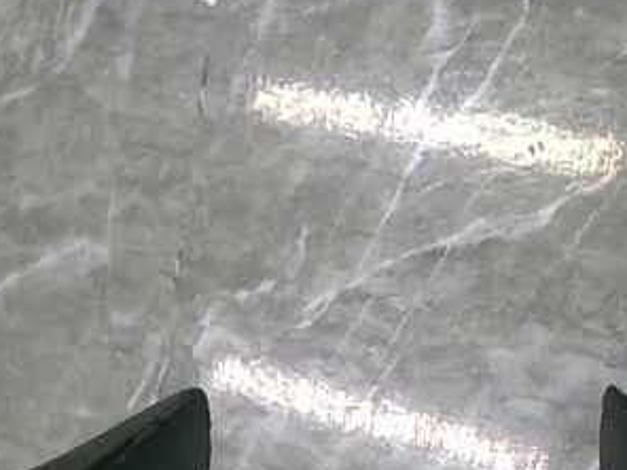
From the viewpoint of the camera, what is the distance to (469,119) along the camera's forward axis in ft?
0.895

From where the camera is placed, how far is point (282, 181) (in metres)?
0.308

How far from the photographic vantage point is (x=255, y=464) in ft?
1.032

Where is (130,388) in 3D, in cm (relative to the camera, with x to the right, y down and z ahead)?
(-7.3, 6.2, 34.5)

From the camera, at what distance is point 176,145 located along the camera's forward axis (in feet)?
1.088

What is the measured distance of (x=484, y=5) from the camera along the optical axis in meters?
0.270

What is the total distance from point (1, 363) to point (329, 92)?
0.195 m

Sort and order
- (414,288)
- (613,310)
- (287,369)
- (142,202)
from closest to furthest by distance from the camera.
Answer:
(613,310)
(414,288)
(287,369)
(142,202)

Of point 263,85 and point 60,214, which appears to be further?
point 60,214

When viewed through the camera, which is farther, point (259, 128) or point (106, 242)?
point (106, 242)

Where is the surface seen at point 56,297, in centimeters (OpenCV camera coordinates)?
(-10.6, 2.7, 36.4)

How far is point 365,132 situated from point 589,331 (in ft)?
0.335

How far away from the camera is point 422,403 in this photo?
28.0 cm

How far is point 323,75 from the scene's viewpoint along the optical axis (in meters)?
0.300

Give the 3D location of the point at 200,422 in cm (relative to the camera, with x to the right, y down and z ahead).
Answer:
(-1.9, 3.3, 14.7)

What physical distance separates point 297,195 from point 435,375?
0.082 m

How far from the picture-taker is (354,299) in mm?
294

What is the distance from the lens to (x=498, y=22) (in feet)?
0.879

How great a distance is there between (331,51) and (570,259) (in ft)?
0.365

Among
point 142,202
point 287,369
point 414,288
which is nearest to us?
point 414,288

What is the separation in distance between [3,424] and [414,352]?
0.659ft

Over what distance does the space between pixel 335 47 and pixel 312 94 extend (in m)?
0.018
